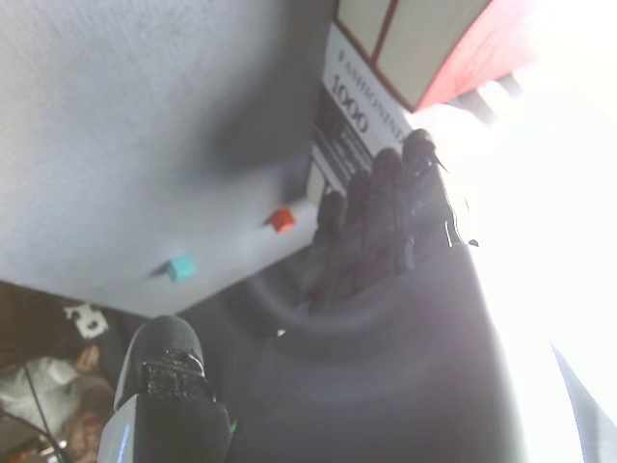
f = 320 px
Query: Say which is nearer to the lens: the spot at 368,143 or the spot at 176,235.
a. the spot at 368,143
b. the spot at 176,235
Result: a.
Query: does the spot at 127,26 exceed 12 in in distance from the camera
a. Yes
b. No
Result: b.
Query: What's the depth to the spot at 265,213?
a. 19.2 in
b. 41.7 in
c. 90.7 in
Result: a.
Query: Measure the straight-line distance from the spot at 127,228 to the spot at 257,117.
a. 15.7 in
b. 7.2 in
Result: b.
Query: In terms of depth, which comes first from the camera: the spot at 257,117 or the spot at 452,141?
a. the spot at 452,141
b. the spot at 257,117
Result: a.
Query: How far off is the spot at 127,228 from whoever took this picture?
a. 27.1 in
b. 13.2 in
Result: b.
